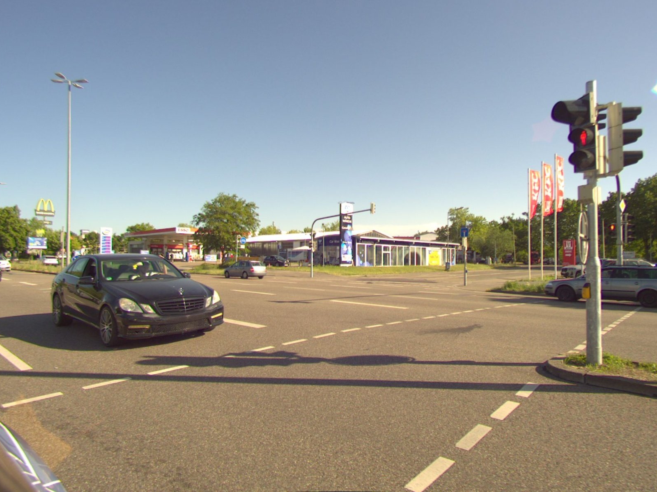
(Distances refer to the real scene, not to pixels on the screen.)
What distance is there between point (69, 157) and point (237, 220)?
708 inches

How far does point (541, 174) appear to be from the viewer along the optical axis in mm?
30892

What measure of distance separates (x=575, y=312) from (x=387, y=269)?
130 ft

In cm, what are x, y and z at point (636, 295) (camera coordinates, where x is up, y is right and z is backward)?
(-175, 1106, -1435)

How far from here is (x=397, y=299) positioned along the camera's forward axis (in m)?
15.7

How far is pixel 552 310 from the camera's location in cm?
1226

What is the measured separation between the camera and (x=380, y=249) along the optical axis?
58481 millimetres

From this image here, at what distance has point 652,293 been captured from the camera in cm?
1402

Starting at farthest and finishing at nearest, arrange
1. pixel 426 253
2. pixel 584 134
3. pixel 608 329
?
pixel 426 253
pixel 608 329
pixel 584 134

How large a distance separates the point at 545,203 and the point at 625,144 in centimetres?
2953

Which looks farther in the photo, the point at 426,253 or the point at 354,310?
the point at 426,253

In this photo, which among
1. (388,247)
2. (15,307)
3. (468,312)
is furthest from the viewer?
(388,247)

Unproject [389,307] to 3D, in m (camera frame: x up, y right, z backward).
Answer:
(-1.81, 1.83, -12.35)

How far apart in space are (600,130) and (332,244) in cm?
5032

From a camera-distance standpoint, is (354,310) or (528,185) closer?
(354,310)

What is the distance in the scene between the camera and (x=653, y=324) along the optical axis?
9.34m

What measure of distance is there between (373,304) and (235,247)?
3619cm

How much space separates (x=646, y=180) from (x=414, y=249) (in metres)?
42.8

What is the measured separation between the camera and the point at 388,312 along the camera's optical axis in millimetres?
11115

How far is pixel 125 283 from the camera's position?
7909 millimetres

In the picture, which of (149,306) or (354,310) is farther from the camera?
(354,310)

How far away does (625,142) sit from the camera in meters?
4.79

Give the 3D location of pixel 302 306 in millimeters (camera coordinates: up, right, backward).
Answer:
(-1764, -780, -12272)
